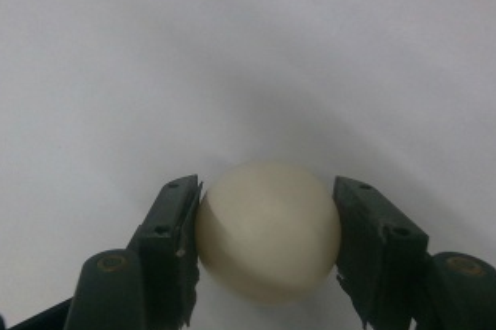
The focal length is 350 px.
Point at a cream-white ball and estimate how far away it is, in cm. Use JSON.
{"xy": [268, 230], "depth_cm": 7.4}
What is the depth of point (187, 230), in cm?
8.2
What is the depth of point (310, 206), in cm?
7.7
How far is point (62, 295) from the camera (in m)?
0.13
